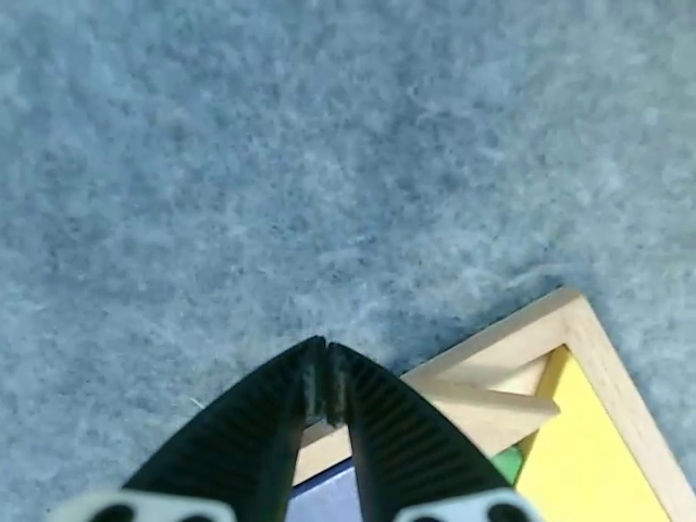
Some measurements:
* **viewer distance to the pale wooden triangle at (x=495, y=410) (centimetres):** 12.6
* **closer one (pixel (x=643, y=474), pixel (x=148, y=136)):** pixel (x=148, y=136)
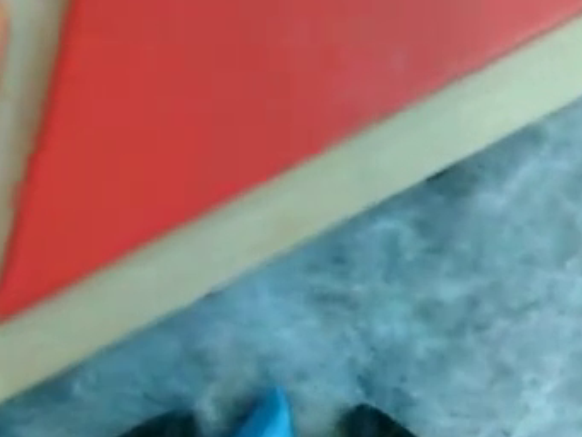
* **viewer distance to pixel (x=442, y=197) (centimetres):** 10.4
